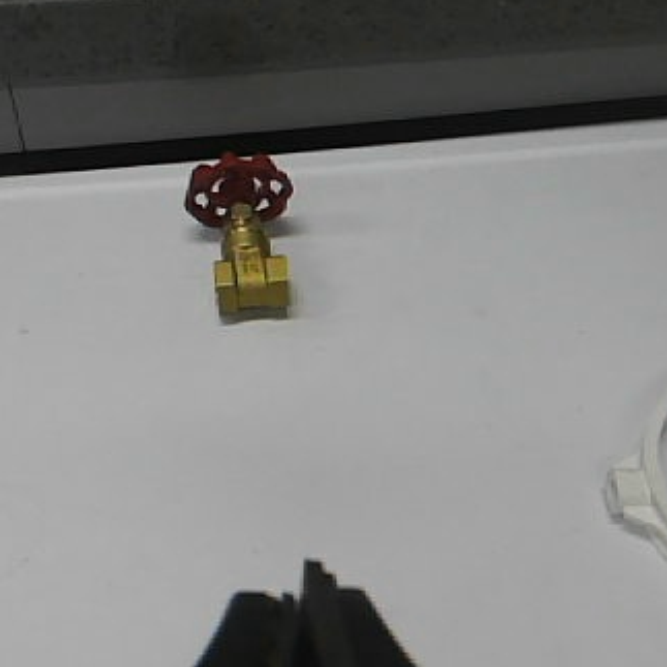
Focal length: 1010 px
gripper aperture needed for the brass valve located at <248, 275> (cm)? Approx. 3.2 cm.
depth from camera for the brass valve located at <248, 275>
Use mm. Approx. 459 mm.
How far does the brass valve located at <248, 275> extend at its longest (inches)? Approx. 2.1 in.
